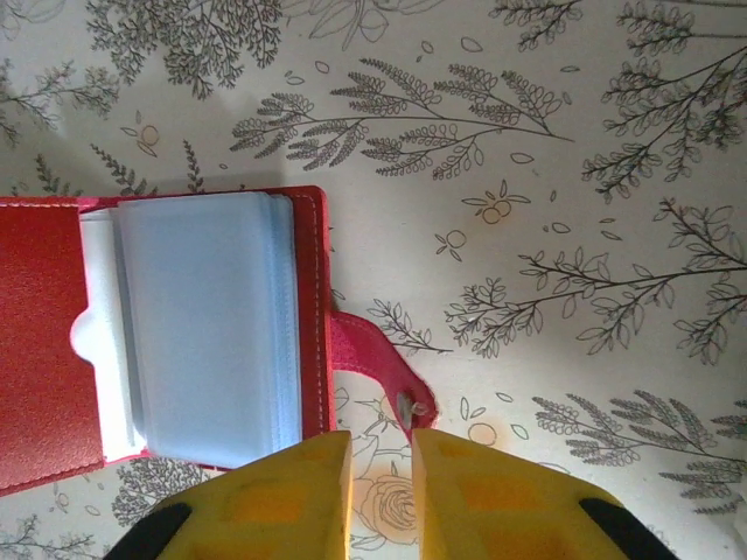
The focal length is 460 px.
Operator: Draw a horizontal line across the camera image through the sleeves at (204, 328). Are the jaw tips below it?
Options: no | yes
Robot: yes
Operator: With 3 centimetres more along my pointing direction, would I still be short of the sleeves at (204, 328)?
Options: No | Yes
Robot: Yes
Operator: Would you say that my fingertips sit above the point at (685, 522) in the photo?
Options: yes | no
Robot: yes
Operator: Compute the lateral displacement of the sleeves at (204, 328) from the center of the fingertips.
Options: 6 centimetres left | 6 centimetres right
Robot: 6 centimetres left
